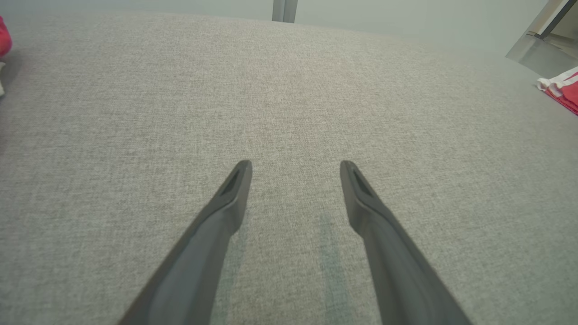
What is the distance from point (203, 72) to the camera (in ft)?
0.648

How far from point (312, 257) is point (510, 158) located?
0.211m

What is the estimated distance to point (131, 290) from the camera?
0.309 feet

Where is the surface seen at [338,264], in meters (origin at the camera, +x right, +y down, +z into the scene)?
(0.026, 0.058, 0.117)

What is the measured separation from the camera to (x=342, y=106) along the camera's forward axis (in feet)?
0.642

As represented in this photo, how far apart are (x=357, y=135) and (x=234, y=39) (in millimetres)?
185

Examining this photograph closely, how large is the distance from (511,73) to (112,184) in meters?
0.582

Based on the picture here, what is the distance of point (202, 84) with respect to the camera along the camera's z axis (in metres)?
0.186

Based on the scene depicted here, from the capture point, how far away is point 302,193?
136mm

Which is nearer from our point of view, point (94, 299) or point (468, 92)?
point (94, 299)

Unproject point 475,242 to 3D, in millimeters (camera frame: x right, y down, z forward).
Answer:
(120, 56, 138)

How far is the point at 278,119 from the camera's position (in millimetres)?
172

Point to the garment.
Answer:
[561,87]

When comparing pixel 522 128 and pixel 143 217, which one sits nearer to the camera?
pixel 143 217

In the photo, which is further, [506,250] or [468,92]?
[468,92]

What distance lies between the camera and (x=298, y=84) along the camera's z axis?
0.208 metres

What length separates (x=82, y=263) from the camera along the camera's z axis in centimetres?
9.6

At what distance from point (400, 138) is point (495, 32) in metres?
1.069
